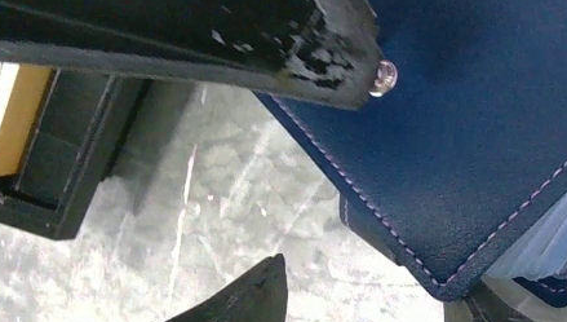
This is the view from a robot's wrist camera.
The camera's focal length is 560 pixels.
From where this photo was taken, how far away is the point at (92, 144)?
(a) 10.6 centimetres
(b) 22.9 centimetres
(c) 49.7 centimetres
(b)

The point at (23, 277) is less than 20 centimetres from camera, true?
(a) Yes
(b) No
(b)

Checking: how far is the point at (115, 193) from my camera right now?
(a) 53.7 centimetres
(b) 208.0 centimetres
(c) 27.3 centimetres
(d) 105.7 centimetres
(c)

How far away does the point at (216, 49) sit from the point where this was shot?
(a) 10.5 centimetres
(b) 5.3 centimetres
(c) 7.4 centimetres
(a)

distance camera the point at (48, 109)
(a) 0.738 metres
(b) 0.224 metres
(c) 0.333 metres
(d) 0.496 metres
(b)

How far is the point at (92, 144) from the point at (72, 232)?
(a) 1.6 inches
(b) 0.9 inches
(a)

